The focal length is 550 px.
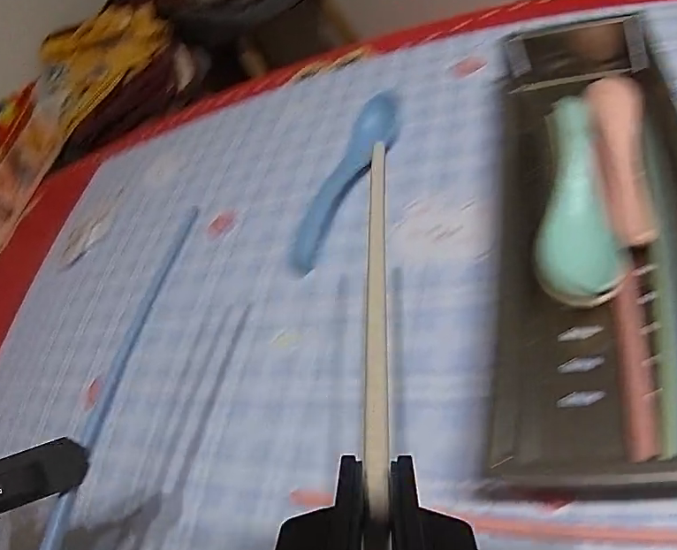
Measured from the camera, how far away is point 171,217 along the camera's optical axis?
471mm

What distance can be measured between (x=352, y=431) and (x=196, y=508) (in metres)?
0.099

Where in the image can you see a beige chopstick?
(378,309)

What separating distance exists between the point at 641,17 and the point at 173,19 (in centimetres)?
90.7

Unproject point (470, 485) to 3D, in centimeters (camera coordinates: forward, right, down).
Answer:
(20.7, 5.4, 8.6)

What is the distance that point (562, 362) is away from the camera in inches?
8.62

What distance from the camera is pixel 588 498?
0.588 ft

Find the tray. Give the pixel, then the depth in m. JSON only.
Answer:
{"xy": [518, 274], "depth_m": 0.259}

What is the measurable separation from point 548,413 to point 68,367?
0.382 meters

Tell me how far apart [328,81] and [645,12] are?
0.937 ft

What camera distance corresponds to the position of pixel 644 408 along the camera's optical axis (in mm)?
185

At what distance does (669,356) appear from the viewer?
190 millimetres

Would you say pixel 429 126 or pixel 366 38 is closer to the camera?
pixel 429 126

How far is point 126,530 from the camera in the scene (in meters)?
0.281

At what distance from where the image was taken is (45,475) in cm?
16.7

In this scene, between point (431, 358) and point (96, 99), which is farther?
point (96, 99)

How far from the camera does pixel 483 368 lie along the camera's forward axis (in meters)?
0.238

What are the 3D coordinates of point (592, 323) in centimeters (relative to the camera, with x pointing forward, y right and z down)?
(22.3, 11.3, 2.0)

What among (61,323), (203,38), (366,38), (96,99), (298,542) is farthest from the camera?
(366,38)
